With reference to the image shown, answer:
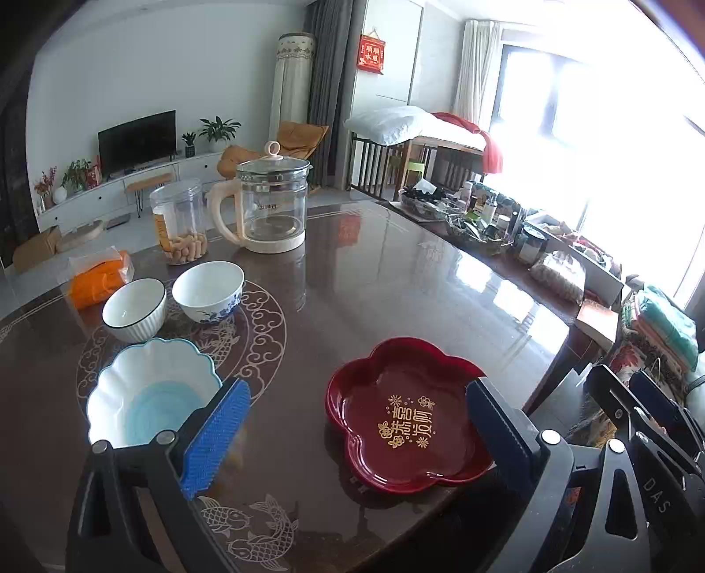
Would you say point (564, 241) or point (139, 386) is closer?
point (139, 386)

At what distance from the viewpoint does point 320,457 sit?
0.244m

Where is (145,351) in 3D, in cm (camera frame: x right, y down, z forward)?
(-25.6, 5.9, 25.1)

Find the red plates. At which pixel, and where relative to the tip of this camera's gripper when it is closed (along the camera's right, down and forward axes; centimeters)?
[408, 408], offset (5.6, 8.0, 14.7)

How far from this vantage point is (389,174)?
2.152m

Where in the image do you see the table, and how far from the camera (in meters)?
(397, 282), 0.503 meters

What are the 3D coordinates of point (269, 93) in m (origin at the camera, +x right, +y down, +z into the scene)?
(-0.938, -2.250, 2.154)

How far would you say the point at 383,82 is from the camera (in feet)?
6.525

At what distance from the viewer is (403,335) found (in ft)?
1.302

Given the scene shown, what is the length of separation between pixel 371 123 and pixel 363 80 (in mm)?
784

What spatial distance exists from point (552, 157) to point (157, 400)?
3.434 m

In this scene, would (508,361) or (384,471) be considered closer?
(384,471)

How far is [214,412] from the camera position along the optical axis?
8.0cm

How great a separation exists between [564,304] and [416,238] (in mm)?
506

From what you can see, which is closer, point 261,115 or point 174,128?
point 174,128

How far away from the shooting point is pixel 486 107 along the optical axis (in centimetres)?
230.3

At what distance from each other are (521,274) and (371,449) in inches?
29.46

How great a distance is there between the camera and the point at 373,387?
295mm

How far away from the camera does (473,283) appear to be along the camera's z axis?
53.9 cm
